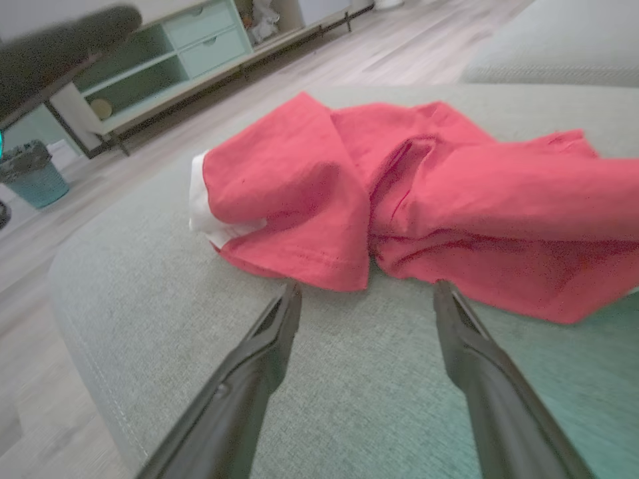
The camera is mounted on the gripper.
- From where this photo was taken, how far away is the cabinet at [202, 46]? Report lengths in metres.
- 2.014 m
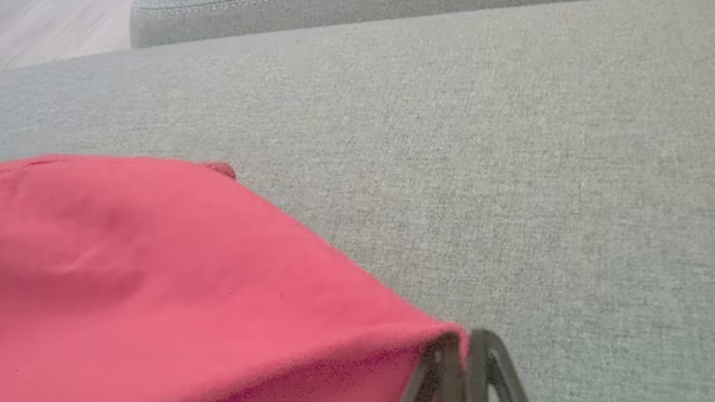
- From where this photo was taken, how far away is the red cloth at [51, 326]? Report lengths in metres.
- 0.158 m
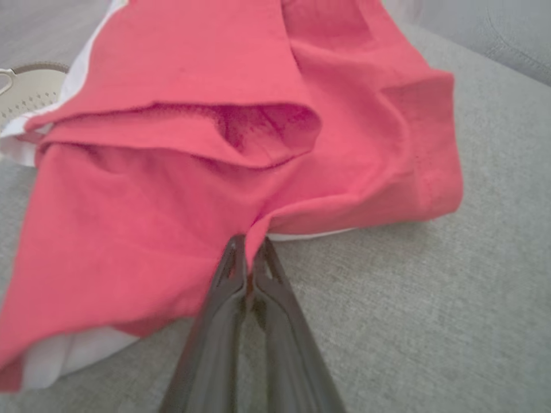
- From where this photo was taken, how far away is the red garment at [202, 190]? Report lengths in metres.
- 0.094 m
